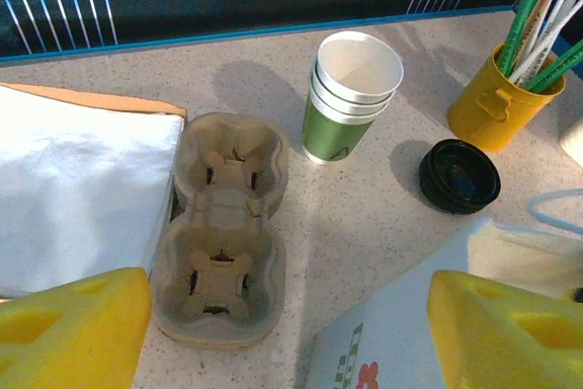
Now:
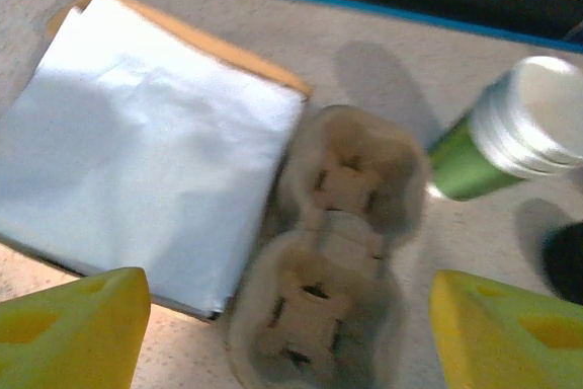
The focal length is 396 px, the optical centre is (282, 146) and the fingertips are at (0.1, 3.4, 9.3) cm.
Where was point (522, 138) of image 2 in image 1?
[338, 95]
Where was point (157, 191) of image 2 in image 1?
[77, 222]
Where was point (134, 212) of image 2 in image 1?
[61, 242]
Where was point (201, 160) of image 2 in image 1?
[109, 188]
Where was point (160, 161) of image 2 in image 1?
[75, 199]
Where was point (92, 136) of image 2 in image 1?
[14, 196]
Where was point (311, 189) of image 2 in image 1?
[198, 183]
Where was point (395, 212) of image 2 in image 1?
[268, 180]
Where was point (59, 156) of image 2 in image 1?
out of view
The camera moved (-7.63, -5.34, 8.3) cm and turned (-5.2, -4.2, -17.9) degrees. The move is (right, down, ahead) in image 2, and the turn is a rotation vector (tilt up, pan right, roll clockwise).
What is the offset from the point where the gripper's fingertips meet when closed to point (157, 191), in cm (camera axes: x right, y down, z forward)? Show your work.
Match in image 1: (77, 222)
Lens distortion: small
Corrected for the turn = (77, 222) rotated by (5.2, 4.2, 17.9) degrees = (106, 125)
Parallax in y = 125 - 191 = -66 px
Pixels from centre = 125 - 146 = -21 px
Depth = (focal length × move down - pixels from centre × move ahead) / parallax = (396 × (-5.34) - (-21) × 8.3) / (-66) = (-2114.64 - (-174.3)) / (-66) = -1940.34 / (-66) = 29.4 cm
Right of the camera = (x - centre x) × depth / focal length = (157 - 282) × 29.4 / 396 = -9.3 cm
Down from the camera = (y - centre y) × depth / focal length = (191 - 146) × 29.4 / 396 = 3.3 cm
From the fingertips = (right, down, depth) - fingertips = (-9.3, 3.3, 29.4) - (0.1, 3.4, 9.3) = (-9.4, -0.1, 20.1) cm
If I closed now, would that point be between the fingertips? no
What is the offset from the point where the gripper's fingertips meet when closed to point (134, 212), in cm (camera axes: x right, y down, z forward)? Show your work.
Match in image 1: (61, 242)
Lens distortion: small
Corrected for the turn = (61, 242) rotated by (5.2, 4.2, 17.9) degrees = (87, 138)
Parallax in y = 138 - 212 = -74 px
Pixels from centre = 138 - 146 = -8 px
Depth = (focal length × move down - pixels from centre × move ahead) / parallax = (396 × (-5.34) - (-8) × 8.3) / (-74) = (-2114.64 - (-66.4)) / (-74) = -2048.24 / (-74) = 27.7 cm
Right of the camera = (x - centre x) × depth / focal length = (134 - 282) × 27.7 / 396 = -10.4 cm
Down from the camera = (y - centre y) × depth / focal length = (212 - 146) × 27.7 / 396 = 4.6 cm
From the fingertips = (right, down, depth) - fingertips = (-10.4, 4.6, 27.7) - (0.1, 3.4, 9.3) = (-10.5, 1.2, 18.4) cm
If I closed now, would that point be between the fingertips? no
